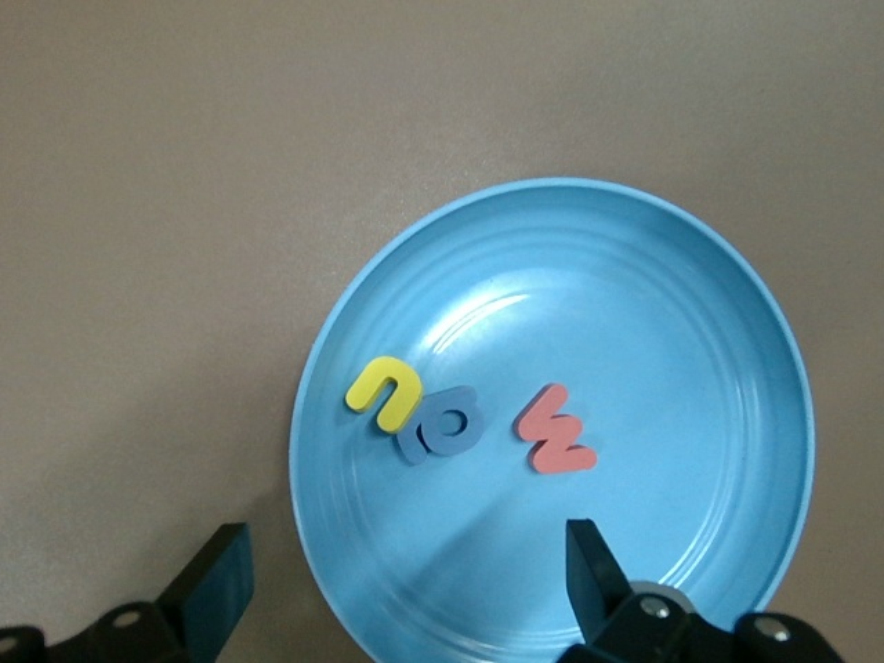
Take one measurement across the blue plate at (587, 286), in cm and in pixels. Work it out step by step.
Actual span ≈ 19.2 cm
Edges: (291, 468), (804, 370)
Span in pixels = √((804 - 291)² + (468 - 370)²) = 522 px
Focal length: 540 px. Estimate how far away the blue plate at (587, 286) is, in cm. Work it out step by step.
Depth = focal length · actual span / span in pixels = 540 · 19.2 / 522 = 19.9 cm
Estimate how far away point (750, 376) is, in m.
0.214
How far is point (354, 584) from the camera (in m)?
0.186
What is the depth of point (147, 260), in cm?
19.4
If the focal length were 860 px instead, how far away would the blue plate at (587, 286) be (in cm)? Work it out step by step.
Depth = focal length · actual span / span in pixels = 860 · 19.2 / 522 = 31.6 cm
